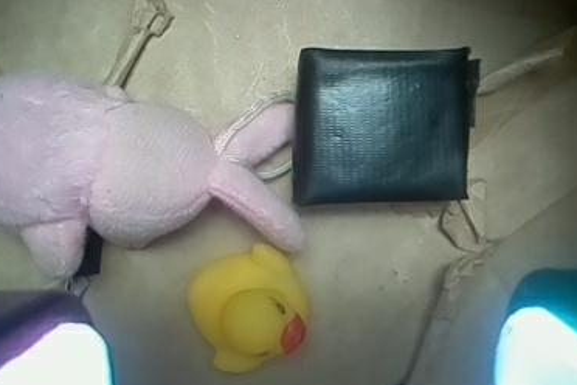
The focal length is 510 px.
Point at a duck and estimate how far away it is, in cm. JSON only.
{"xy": [247, 298], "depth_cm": 13.6}
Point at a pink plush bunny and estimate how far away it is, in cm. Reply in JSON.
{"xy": [50, 157], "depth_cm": 12.0}
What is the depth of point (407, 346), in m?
0.16
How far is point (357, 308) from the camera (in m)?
0.16
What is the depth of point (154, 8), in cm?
16.3
